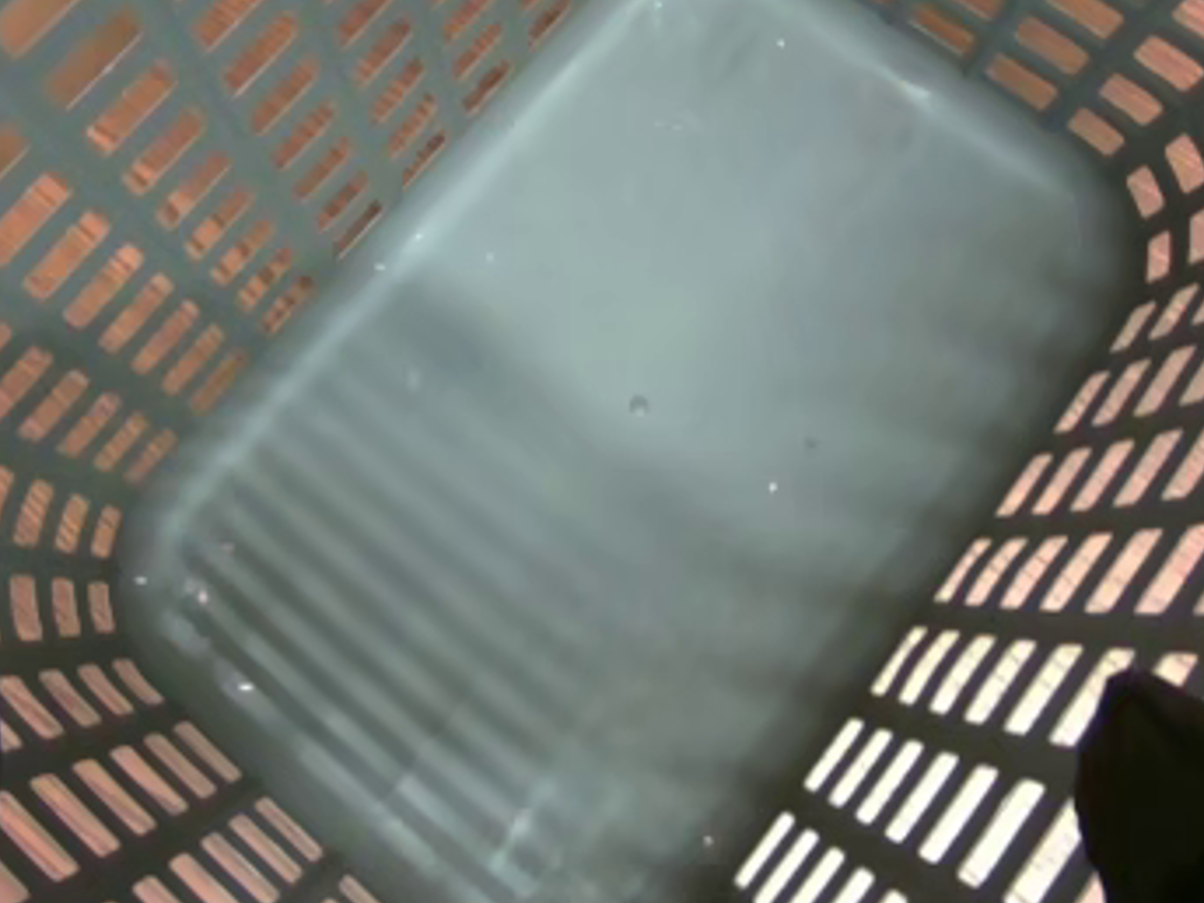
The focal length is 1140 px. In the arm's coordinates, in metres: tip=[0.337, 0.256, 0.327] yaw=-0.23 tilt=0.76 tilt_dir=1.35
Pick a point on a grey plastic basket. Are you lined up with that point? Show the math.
Grey plastic basket: at (971, 323)
Going straight down, the gripper lands at: (522, 692)
Error right in the picture ~ 0.165 m
Error up in the picture ~ 0.131 m
Picture right, in the arm's axes = (cos(yaw), sin(yaw)) = (cos(-0.23), sin(-0.23)) = (0.974, -0.228)
Picture up, in the arm's axes = (-sin(yaw), cos(yaw)) = (0.228, 0.974)
Move = error right * picture right + error up * picture up = 0.165 * (0.974, -0.228) + 0.131 * (0.228, 0.974) = (0.191, 0.090) m
Target = tip + move = (0.337, 0.256) + (0.191, 0.090) = (0.528, 0.346) m
Length of the move = sqrt(0.191**2 + 0.090**2) = 0.211 m
Lined up (within 0.02 m)? 0.211 >= 0.02, so no
